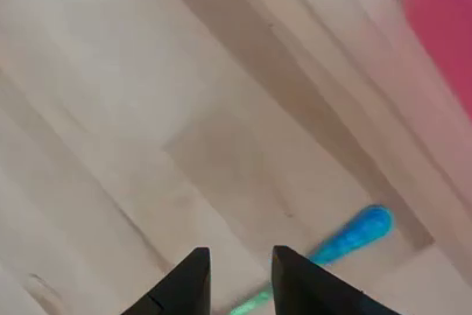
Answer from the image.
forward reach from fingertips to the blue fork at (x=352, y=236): 11.0 cm.
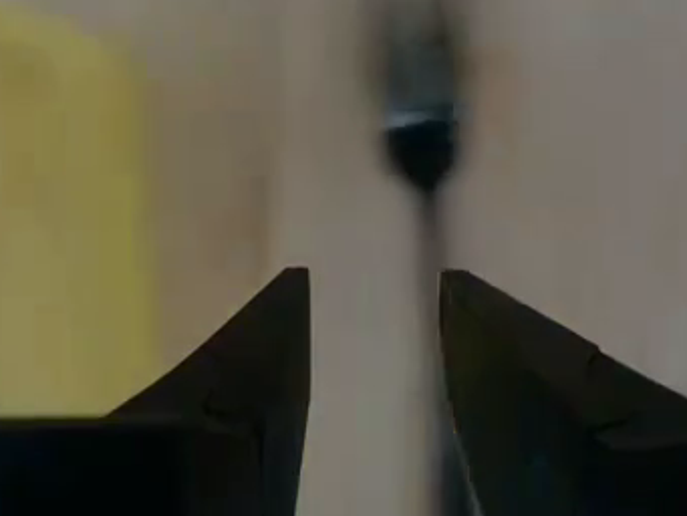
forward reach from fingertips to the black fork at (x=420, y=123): 9.9 cm.
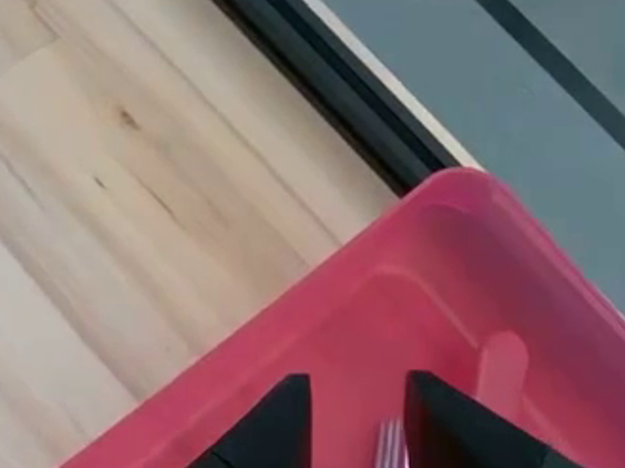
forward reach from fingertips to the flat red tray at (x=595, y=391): 9.4 cm.
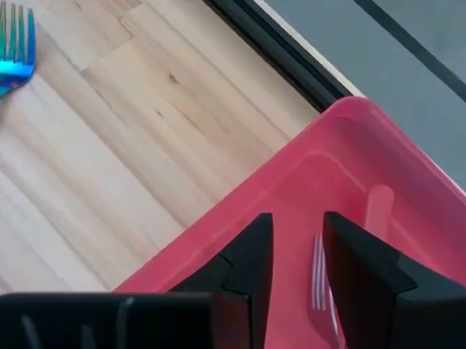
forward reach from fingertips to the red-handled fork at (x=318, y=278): 8.5 cm.
